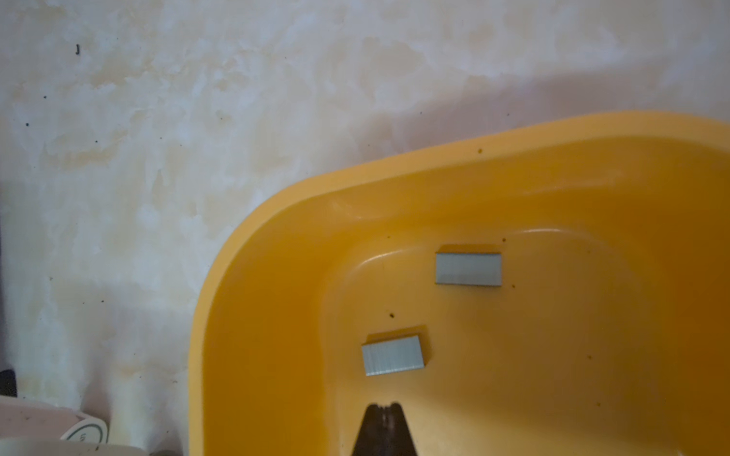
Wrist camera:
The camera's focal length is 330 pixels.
Estimate the distance from the camera to the staples at x=469, y=268. Give it in millimetres. Tell me briefly.
Around 134 millimeters.
Estimate the distance from the camera to the spot at pixel x=718, y=73. Give it in millimetres. Tell me briefly.
Around 118 millimeters.
Estimate the distance from the camera to the spot at pixel x=107, y=179. Give it in millimetres. Tell me briefly.
Around 219 millimeters.
Estimate the distance from the camera to the spot at pixel x=373, y=125. Give it in millimetres. Tell me briefly.
Around 162 millimeters.
Estimate the distance from the camera to the spot at pixel x=619, y=92. Give it in millimetres. Tell me briefly.
Around 128 millimeters.
Estimate the distance from the camera to the spot at pixel x=36, y=350. Give it in millimetres. Tell me briefly.
Around 223 millimeters.
